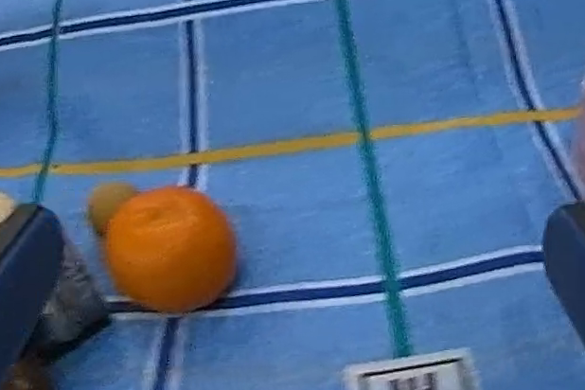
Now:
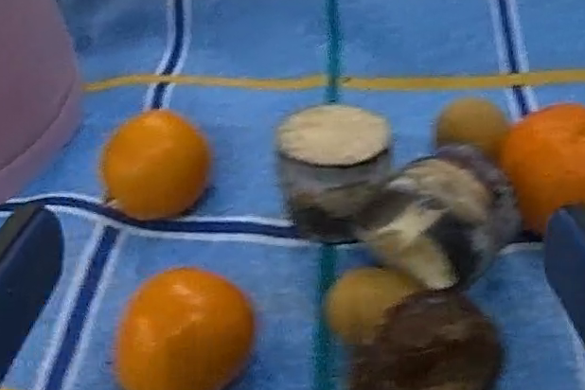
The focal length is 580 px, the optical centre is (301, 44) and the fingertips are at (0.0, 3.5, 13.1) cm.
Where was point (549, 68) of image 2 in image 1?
[228, 145]
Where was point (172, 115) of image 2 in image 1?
out of view
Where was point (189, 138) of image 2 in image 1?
out of view
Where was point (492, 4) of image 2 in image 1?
[182, 88]
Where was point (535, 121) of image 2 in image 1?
[126, 204]
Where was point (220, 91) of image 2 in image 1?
out of view
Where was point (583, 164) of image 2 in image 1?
[152, 244]
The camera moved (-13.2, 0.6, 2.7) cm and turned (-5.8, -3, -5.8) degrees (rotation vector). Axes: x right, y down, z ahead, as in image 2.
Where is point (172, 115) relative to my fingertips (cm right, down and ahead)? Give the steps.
Same point in image 1: out of view, so can't triangulate
Estimated depth: about 20.1 cm
Right of the camera = (x - centre x) * depth / focal length = (172 - 301) * 20.1 / 580 = -4.5 cm
Down from the camera = (y - centre y) * depth / focal length = (115 - 44) * 20.1 / 580 = 2.5 cm
From the fingertips = (right, down, depth) - fingertips = (-4.5, 2.5, 20.1) - (0.0, 3.5, 13.1) = (-4.5, -1.0, 7.0) cm
Between the fingers? no
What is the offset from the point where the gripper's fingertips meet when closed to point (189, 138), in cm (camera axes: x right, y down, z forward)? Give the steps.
Same point in image 1: out of view, so can't triangulate
Estimated depth: about 19.7 cm
Right of the camera = (x - centre x) * depth / focal length = (189 - 301) * 19.7 / 580 = -3.8 cm
Down from the camera = (y - centre y) * depth / focal length = (138 - 44) * 19.7 / 580 = 3.2 cm
From the fingertips = (right, down, depth) - fingertips = (-3.8, 3.2, 19.7) - (0.0, 3.5, 13.1) = (-3.8, -0.3, 6.6) cm
Between the fingers? no
